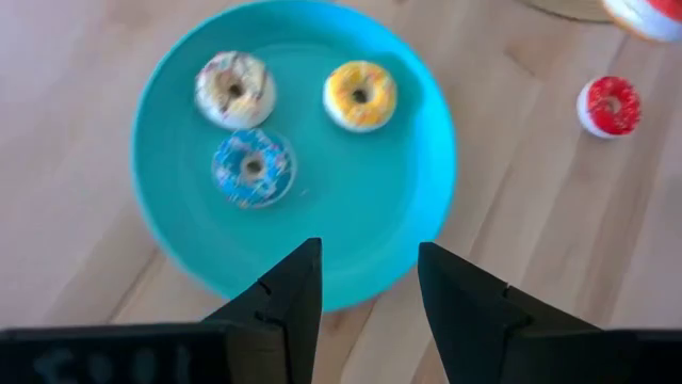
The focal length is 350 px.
Q: Quick one: is the yellow-iced sprinkled donut seen at x=360, y=91 under 8 centimetres wide? Reply YES or NO.
A: YES
Q: Quick one: is the blue sprinkled donut seen at x=254, y=161 under 10 centimetres wide? Reply YES or NO.
A: YES
